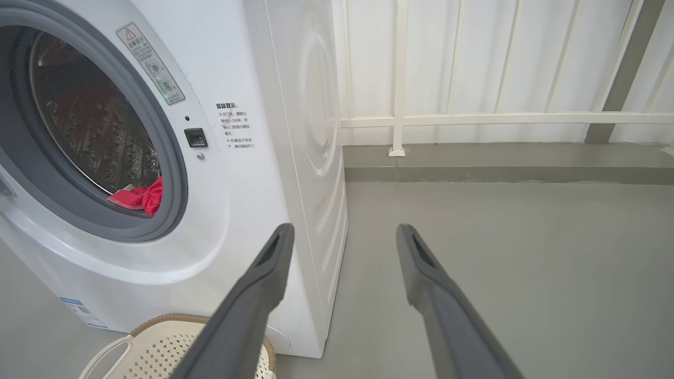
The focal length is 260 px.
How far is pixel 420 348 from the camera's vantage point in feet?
1.777

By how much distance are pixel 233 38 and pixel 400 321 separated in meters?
0.606

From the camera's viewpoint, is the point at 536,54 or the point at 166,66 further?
the point at 536,54

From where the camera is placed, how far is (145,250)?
0.435m

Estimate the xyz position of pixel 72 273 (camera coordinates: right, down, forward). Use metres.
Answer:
(-0.511, 0.121, 0.482)

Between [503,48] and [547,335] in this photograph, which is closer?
[547,335]

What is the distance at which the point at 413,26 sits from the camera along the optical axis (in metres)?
1.034

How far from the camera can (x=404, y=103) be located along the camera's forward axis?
1.109 metres

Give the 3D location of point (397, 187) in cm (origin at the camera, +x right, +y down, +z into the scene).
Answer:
(27.5, -10.7, 114.1)

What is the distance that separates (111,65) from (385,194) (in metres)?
0.948

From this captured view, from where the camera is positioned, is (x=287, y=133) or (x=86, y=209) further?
(x=86, y=209)

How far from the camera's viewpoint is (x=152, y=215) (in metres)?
0.445

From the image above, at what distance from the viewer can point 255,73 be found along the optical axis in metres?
0.237

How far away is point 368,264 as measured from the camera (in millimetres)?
761

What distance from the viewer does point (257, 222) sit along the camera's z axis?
0.333 m

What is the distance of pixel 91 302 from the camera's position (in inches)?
21.29

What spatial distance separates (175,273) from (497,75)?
1.333 metres

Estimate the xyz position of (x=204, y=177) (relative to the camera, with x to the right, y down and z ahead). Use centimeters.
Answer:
(-16.9, -4.4, 33.1)

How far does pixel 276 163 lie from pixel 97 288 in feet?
1.651

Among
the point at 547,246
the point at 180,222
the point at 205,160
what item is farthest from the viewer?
the point at 547,246

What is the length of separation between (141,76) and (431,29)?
1.134 m

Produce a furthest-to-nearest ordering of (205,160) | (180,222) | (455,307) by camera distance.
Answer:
(180,222), (205,160), (455,307)

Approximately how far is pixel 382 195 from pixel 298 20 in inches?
32.25
